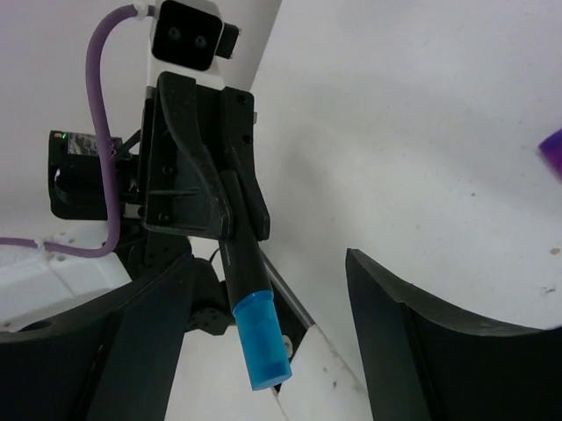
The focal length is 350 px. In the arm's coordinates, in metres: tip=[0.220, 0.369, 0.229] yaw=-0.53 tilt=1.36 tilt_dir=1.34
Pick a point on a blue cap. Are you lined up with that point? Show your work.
Blue cap: pixel (255, 313)
Going straight down, the gripper lands at: (493, 287)
Error right in the picture: about -0.007 m
Error up in the picture: about -0.022 m
Picture right, in the arm's axes = (cos(yaw), sin(yaw)) = (cos(-0.53), sin(-0.53)) = (0.863, -0.506)
Picture up, in the arm's axes = (-sin(yaw), cos(yaw)) = (0.506, 0.863)
Move = error right * picture right + error up * picture up = -0.007 * (0.863, -0.506) + (-0.022) * (0.506, 0.863) = (-0.017, -0.015) m
New position = tip + move = (0.220, 0.369) + (-0.017, -0.015) = (0.203, 0.354) m
Distance to move = sqrt((-0.017)^2 + (-0.015)^2) = 0.023 m
Lined up (within 0.02 m)? 0.023 >= 0.02, so no
